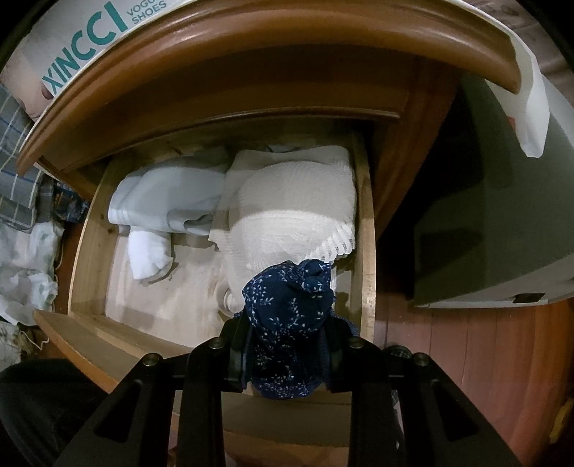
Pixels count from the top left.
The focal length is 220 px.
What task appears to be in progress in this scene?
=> The gripper appears to be placing a fabric item into a drawer or removing it from there.
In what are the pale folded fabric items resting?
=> In an open wooden drawer
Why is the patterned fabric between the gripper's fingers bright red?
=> The patterned fabric between the gripper's fingers is not bright red; it is dark navy with a lighter pattern.
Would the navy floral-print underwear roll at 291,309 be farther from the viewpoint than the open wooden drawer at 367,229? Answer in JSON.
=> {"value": false}
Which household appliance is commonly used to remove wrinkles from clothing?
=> A clothes iron
